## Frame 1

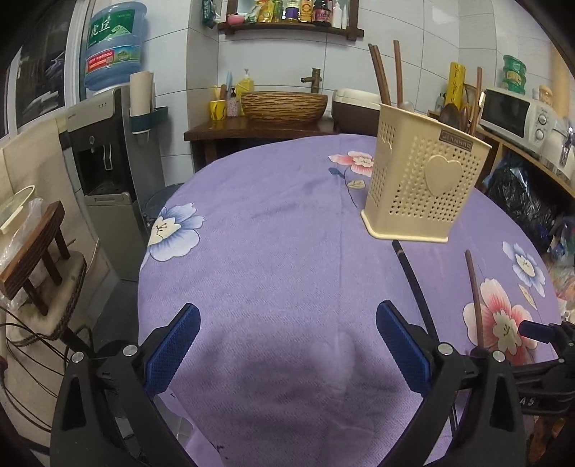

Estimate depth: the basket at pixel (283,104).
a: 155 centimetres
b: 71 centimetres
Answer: b
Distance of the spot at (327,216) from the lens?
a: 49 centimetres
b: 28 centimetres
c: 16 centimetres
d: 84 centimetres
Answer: b
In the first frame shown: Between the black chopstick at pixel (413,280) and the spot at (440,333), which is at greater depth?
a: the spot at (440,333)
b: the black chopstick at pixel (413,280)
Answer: b
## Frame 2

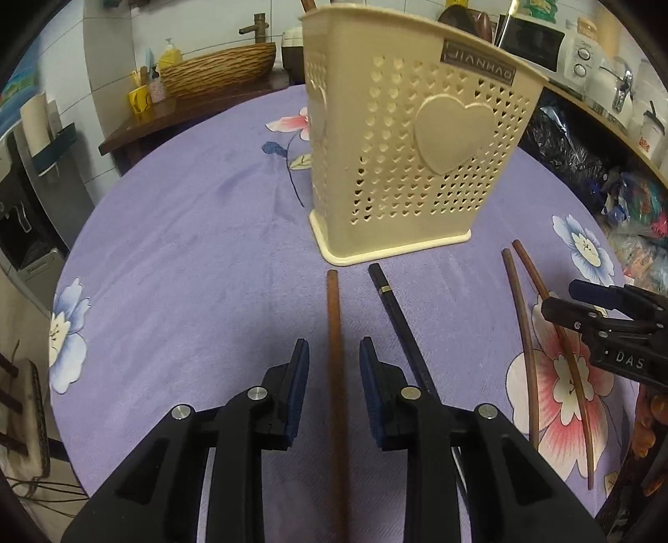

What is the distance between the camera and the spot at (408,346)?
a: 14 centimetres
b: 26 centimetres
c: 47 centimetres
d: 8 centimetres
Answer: a
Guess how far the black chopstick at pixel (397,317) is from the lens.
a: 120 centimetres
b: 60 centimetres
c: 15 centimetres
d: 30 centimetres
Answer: c
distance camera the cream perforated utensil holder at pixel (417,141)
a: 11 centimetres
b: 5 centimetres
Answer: a
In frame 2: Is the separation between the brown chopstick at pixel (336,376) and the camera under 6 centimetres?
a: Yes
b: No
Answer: b
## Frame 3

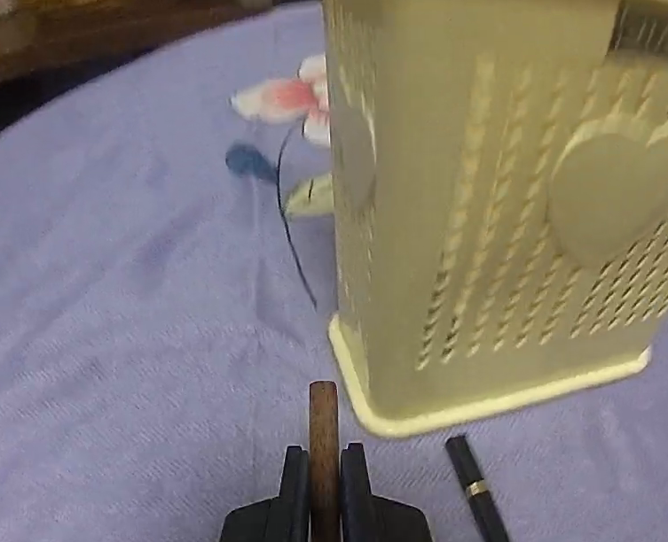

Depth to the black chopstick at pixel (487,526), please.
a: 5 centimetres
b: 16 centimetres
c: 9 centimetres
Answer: b
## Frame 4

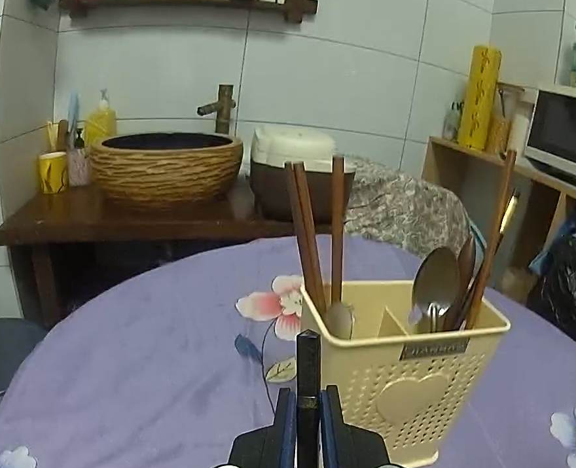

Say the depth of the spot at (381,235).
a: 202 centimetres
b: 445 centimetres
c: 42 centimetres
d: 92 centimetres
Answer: d
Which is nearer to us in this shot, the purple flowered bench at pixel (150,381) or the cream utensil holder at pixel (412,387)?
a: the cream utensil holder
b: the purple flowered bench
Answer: a
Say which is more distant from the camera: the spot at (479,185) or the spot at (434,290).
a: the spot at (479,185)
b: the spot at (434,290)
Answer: a
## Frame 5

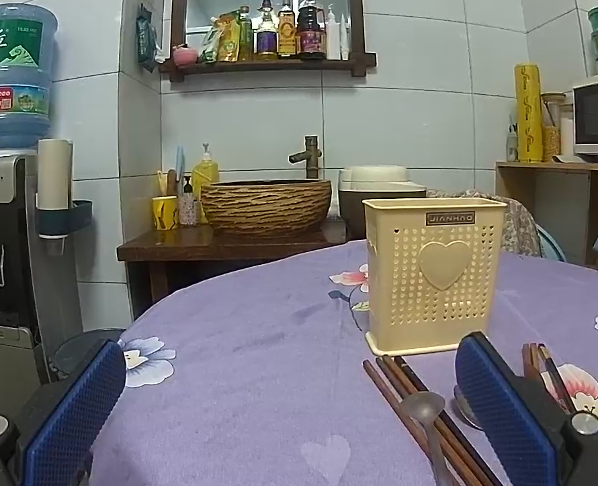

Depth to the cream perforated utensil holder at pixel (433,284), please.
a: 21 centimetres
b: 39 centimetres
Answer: b
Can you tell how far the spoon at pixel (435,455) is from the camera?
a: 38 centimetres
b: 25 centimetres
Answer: b
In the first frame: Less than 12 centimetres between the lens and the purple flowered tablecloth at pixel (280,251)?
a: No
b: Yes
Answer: a
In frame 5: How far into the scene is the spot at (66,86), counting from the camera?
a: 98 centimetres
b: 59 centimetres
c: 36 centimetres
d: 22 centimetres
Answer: a
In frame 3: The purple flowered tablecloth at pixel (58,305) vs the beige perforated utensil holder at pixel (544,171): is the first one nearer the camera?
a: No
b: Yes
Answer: a
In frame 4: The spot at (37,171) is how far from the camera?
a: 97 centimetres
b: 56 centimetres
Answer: a
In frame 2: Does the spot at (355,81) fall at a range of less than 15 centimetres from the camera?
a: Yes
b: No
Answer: a
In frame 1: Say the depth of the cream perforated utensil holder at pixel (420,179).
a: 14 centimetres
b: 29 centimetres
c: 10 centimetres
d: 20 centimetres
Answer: d
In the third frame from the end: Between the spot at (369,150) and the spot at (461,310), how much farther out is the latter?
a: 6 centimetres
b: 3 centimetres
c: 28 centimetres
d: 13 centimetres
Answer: b
